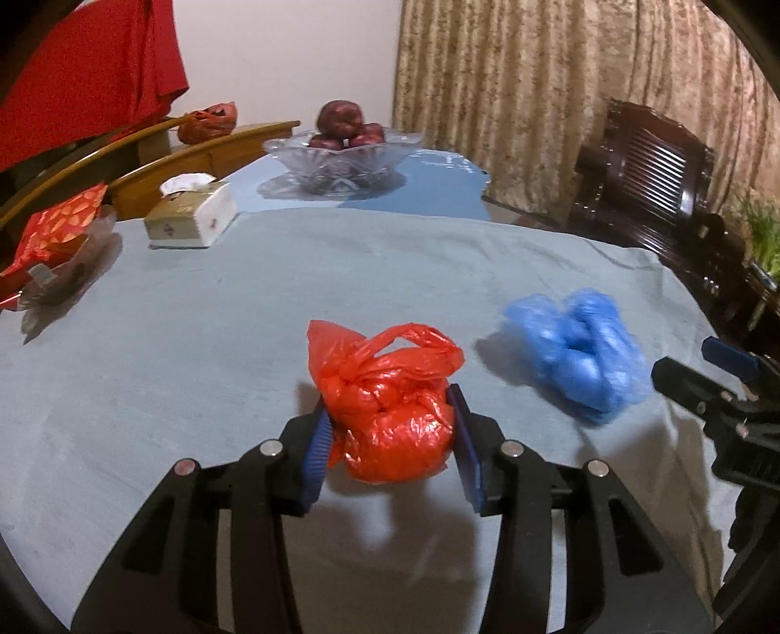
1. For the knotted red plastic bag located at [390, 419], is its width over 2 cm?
Yes
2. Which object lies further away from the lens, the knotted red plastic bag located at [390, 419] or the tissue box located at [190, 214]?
The tissue box
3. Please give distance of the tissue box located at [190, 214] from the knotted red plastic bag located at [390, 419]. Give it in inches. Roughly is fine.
13 in
